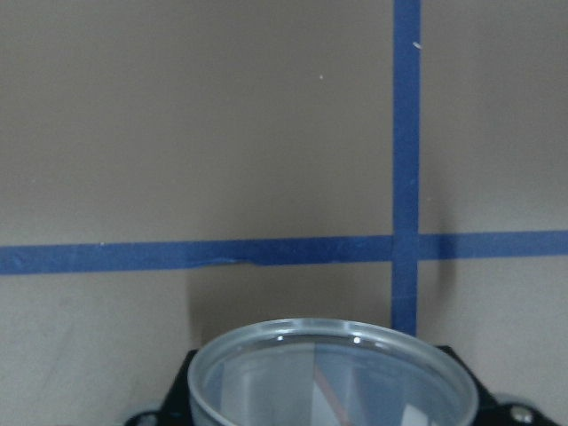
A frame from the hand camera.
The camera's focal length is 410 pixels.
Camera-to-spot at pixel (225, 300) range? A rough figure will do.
Somewhere near 15cm.
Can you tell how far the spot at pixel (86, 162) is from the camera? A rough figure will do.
14cm.
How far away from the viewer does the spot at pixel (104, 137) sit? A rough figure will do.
14cm or so.
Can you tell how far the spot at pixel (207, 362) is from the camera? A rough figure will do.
Roughly 14cm.
